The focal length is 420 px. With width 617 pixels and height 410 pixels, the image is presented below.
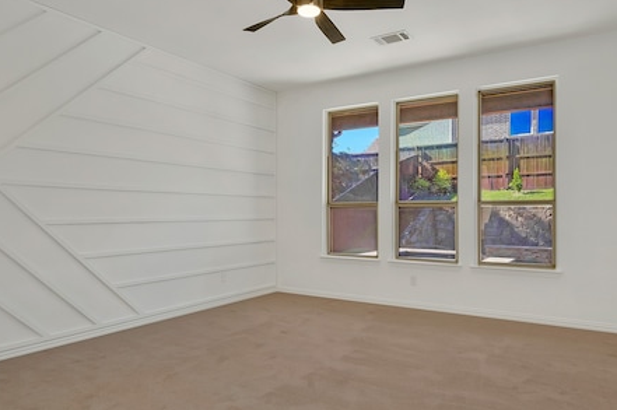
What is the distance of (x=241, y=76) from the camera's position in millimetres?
5474

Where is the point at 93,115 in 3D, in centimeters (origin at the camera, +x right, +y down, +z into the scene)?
(-199, -83, 413)

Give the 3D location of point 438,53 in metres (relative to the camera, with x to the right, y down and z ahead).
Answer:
(1.44, -1.66, 4.54)

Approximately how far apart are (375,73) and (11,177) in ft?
12.8

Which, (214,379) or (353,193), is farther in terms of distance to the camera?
(353,193)

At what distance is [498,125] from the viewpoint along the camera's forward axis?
455cm

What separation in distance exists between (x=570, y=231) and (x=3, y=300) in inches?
200

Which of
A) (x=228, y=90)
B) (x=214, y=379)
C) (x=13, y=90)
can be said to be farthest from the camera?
(x=228, y=90)

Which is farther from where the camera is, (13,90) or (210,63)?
(210,63)

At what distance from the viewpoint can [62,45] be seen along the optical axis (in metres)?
3.88

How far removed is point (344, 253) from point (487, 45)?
303 cm

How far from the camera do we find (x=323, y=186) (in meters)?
5.78

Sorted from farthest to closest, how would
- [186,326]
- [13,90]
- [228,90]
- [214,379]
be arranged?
[228,90], [186,326], [13,90], [214,379]

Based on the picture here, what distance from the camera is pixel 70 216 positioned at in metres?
3.95

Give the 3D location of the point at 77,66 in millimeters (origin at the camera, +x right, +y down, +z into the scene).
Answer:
(-2054, -1242, 3991)

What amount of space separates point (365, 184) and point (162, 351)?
314cm

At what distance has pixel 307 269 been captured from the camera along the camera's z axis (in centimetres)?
588

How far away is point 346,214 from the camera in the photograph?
18.7ft

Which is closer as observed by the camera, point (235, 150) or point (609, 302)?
point (609, 302)

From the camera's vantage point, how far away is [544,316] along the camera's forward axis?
4149mm

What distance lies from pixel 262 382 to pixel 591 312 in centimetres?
325

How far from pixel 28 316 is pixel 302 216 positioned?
3.26 metres

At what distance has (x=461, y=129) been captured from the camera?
15.4 ft
